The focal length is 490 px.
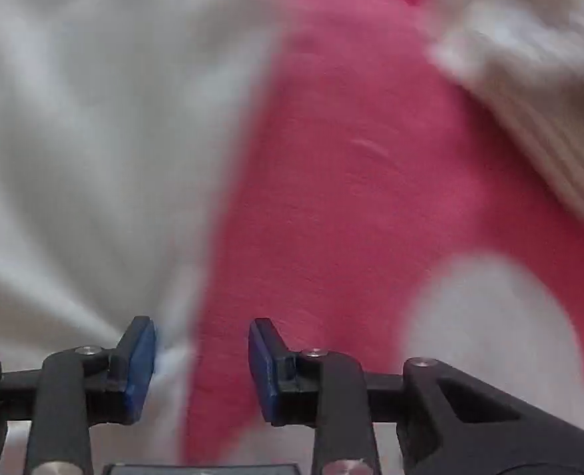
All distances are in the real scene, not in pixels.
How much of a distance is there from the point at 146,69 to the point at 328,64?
96 mm

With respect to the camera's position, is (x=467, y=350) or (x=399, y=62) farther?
(x=399, y=62)

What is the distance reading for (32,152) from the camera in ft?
0.622

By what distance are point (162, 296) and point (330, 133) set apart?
0.364ft

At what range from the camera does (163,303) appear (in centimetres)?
17.8

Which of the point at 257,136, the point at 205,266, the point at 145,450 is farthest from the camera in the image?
the point at 257,136

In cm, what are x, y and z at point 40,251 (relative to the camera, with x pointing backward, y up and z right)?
(-17.2, -0.6, -9.5)

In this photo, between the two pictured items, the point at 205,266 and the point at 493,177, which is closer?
the point at 205,266

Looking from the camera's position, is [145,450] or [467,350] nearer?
[145,450]

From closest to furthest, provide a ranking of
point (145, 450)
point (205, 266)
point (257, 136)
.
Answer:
point (145, 450), point (205, 266), point (257, 136)

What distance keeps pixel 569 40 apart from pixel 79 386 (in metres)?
0.277

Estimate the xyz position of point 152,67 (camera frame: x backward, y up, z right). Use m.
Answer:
(-0.224, 0.082, -0.066)

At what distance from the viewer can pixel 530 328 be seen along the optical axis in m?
0.206

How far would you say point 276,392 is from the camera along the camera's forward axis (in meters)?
0.098

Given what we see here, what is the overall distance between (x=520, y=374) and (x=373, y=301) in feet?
0.249

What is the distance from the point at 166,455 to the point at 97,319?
0.054 meters

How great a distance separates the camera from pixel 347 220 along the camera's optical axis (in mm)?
214

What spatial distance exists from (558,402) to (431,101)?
0.539 feet

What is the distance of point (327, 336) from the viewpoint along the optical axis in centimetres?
19.0

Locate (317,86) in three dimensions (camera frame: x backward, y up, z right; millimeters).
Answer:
(-245, 76, 15)

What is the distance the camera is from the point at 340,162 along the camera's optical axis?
227 millimetres

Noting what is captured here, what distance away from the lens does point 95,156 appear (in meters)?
0.196

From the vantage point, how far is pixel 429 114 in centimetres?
25.1
